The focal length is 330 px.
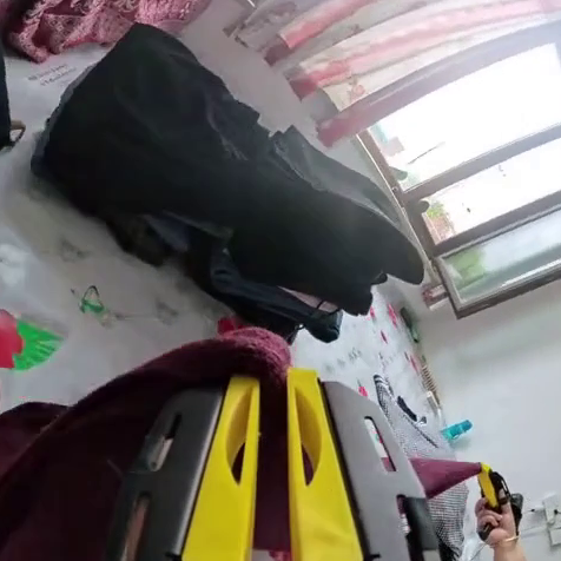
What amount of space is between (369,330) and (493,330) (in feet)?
4.440

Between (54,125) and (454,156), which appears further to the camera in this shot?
(454,156)

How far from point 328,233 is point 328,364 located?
0.518 m

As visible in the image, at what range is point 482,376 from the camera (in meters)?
2.085

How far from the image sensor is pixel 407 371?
1.853 metres

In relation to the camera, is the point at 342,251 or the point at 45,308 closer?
the point at 45,308

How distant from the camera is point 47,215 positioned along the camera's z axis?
0.428 m

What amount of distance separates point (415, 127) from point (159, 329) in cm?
201.1

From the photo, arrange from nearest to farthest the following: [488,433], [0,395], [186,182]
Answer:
1. [0,395]
2. [186,182]
3. [488,433]

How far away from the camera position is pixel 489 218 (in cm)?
230.8

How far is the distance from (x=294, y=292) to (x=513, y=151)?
2193 millimetres

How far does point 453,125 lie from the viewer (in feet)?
6.070

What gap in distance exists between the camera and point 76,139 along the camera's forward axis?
15.87 inches

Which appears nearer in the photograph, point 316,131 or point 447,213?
point 316,131

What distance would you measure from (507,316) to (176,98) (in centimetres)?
254.7

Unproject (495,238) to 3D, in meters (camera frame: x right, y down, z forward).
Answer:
(1.665, -0.413, 2.325)

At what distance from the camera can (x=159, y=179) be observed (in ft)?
1.527

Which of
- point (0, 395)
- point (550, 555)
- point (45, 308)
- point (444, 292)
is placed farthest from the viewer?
point (444, 292)

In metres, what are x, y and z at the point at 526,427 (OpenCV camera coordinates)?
(1.670, 0.869, 1.701)

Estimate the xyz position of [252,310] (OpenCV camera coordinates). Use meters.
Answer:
(-0.060, 0.063, 0.712)

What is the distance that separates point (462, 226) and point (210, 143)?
8.085 ft

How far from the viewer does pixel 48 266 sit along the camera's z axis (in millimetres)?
392

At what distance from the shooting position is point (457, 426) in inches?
74.87
